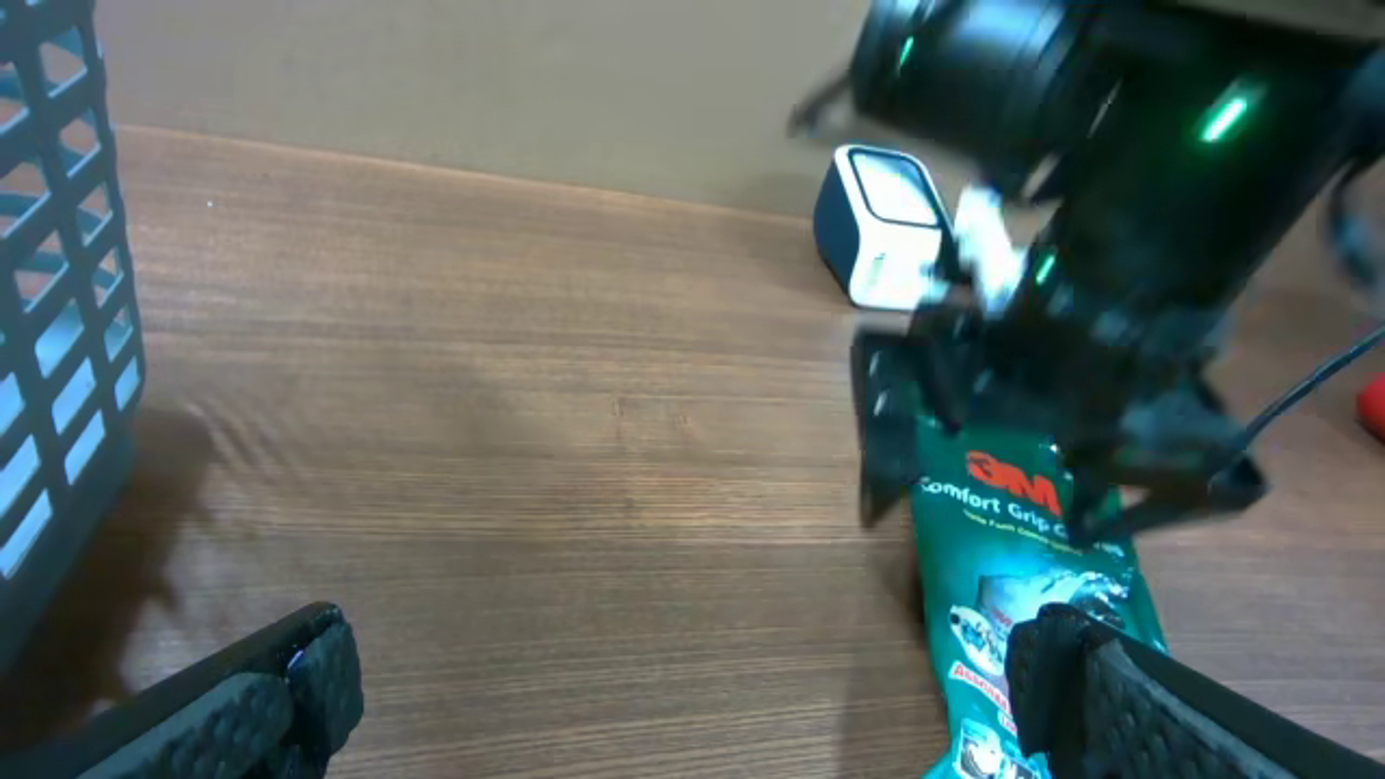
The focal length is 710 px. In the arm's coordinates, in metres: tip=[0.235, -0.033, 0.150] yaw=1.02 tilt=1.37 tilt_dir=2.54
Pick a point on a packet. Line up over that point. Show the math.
Packet: at (1018, 563)
Spot straight below the gripper: below the image
Gap right in the image: about 0.169 m
Gap up in the image: about 0.133 m
Image right, in the arm's axes = (cos(yaw), sin(yaw)) = (cos(1.02), sin(1.02)) = (0.523, 0.852)
Image up, in the arm's axes = (-sin(yaw), cos(yaw)) = (-0.852, 0.523)
Move = gap right * image right + gap up * image up = 0.169 * (0.523, 0.852) + 0.133 * (-0.852, 0.523) = (-0.025, 0.214) m
New position = tip + move = (0.235, -0.033) + (-0.025, 0.214) = (0.210, 0.181) m
Length of the move = sqrt((-0.025)^2 + 0.214^2) = 0.215 m
Lined up before moving (within 0.02 m)? 0.215 >= 0.02, so no
